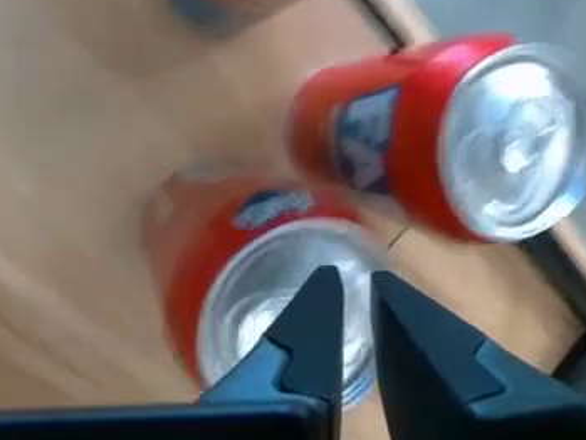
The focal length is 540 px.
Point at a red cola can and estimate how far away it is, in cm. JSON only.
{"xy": [450, 126], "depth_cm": 14.9}
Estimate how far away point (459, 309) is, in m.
0.371
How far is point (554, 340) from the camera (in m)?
0.408
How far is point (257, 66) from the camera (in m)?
0.250
